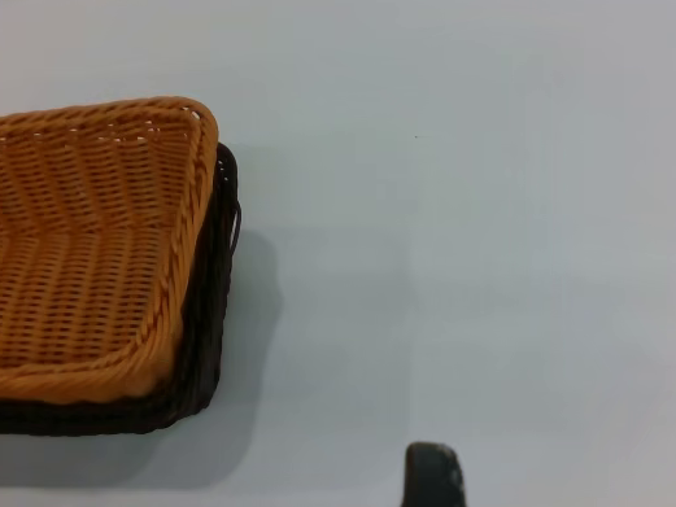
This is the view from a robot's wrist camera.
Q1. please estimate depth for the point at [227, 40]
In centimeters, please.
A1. 70

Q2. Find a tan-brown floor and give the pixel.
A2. Not in view

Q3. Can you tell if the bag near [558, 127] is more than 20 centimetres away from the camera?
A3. Bag not found

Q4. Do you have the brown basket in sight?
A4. Yes

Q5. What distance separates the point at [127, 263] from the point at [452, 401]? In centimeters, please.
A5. 24

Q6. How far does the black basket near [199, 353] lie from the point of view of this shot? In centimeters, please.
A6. 46

